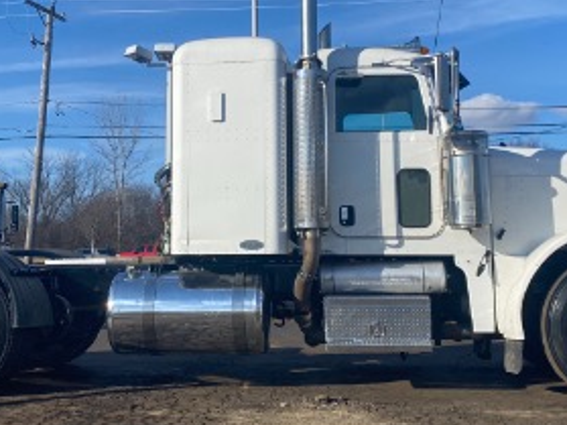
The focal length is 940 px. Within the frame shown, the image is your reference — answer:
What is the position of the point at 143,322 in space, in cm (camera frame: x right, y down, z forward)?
(-127, 99, 847)

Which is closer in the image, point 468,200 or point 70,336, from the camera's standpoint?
point 468,200

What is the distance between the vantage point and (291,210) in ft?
27.9

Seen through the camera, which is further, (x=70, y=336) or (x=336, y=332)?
(x=70, y=336)

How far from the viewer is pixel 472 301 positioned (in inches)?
336

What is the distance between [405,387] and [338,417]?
1.70 meters

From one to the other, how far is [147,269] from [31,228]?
76.3 ft

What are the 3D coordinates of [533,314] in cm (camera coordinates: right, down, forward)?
(230, 93, 880)

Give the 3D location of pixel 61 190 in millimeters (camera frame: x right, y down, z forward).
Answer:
(-11197, -1130, 46837)

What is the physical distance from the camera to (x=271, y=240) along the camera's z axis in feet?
27.6

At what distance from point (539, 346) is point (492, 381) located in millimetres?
573

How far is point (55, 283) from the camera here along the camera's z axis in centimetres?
939

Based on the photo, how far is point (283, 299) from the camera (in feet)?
29.5

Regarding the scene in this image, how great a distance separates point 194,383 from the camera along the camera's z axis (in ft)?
30.8

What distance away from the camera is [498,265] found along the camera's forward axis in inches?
338

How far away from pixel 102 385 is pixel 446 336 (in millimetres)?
3401

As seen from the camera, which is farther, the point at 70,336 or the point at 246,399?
the point at 70,336

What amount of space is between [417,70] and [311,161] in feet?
4.48

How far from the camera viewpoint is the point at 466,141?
8284mm

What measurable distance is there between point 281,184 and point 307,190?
0.88 feet

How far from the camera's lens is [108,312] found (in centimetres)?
855
